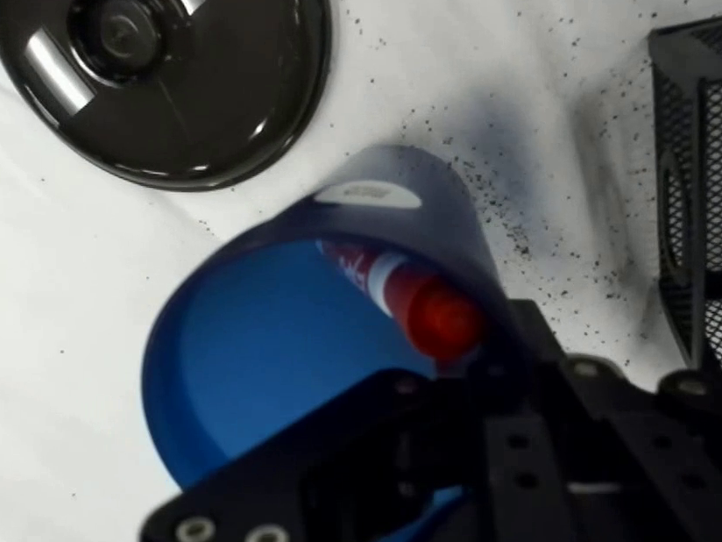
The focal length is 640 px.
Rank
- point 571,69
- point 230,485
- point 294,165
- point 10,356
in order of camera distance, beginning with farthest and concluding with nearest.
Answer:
point 10,356 → point 294,165 → point 571,69 → point 230,485

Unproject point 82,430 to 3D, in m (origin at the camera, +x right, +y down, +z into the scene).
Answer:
(-0.138, 0.079, 0.328)

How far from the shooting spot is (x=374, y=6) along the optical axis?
0.208 meters

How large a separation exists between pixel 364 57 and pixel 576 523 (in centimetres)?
17.3

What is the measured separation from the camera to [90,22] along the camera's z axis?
195mm

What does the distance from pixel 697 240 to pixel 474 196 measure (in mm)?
83

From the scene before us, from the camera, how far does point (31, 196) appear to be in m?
0.265

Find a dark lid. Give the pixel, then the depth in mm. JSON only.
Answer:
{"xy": [208, 96], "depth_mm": 217}

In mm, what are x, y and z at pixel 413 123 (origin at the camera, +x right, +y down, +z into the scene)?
(18, -52, 225)

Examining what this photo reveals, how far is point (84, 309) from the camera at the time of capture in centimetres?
29.0

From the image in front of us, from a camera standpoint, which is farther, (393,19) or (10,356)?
(10,356)

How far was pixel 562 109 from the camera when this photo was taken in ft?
0.703

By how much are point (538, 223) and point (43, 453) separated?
0.904 feet

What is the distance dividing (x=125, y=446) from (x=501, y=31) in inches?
10.38

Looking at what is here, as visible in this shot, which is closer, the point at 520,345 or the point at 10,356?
the point at 520,345

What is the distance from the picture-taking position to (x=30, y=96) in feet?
0.750

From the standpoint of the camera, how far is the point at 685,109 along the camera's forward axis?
165 mm

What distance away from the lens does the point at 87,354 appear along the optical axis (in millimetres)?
303

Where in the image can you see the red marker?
(398,287)
